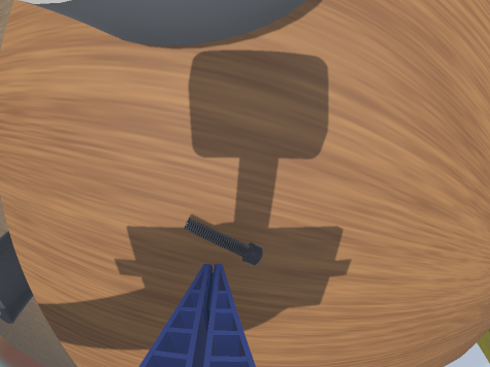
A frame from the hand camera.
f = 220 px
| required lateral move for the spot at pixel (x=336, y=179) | right |
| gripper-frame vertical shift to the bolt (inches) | 0.6 up |
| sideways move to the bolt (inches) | 0.4 to the right |
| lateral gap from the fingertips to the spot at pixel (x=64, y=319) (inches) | 5.9 to the left |
